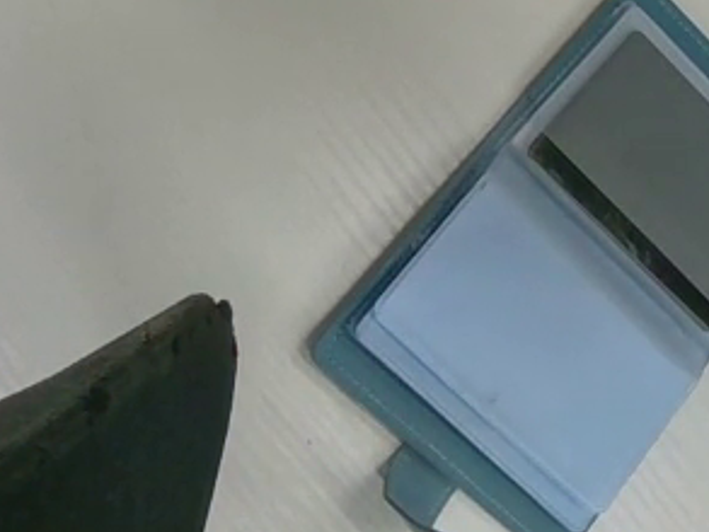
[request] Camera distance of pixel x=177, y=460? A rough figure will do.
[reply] 13 centimeters
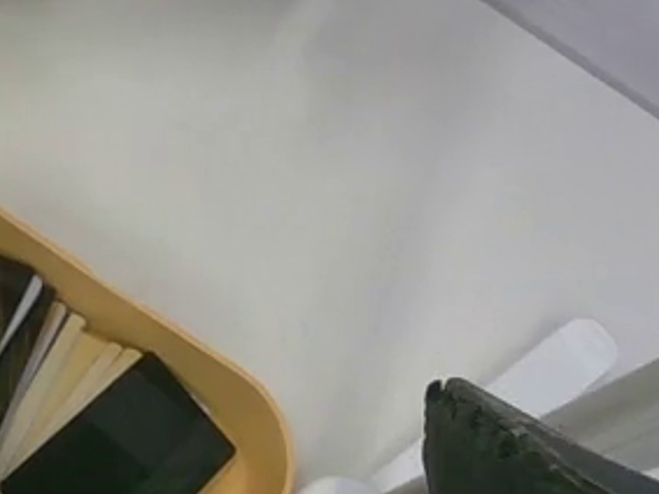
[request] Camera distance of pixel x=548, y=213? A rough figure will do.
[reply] 57 centimeters
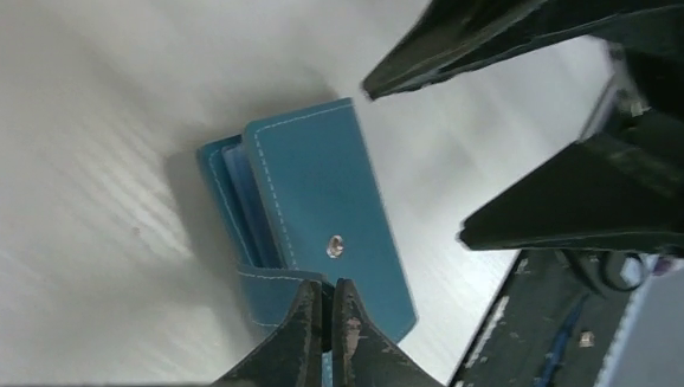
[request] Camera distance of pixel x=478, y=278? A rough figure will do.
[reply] 28 centimeters
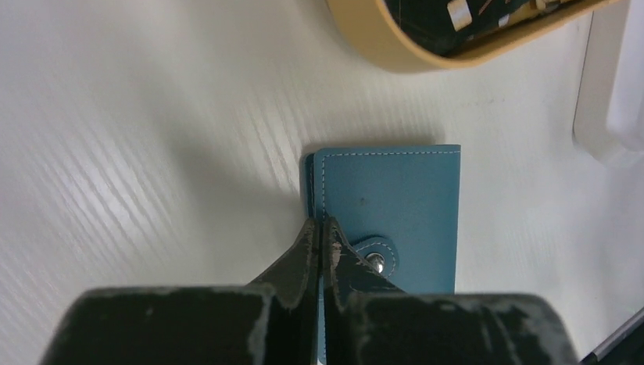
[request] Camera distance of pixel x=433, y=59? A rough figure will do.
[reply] 12 centimeters
